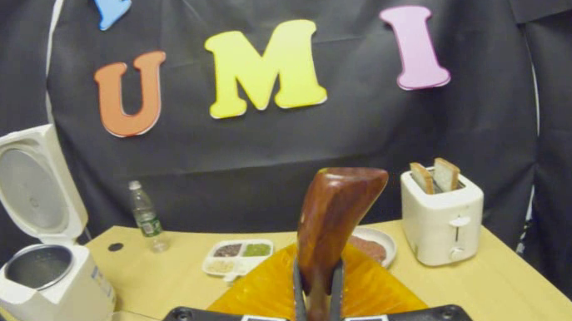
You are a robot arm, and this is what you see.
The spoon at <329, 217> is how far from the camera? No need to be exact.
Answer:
About 4 in.
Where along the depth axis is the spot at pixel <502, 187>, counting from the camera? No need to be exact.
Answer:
About 27 in.
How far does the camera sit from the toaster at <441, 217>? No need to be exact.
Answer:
About 15 in.
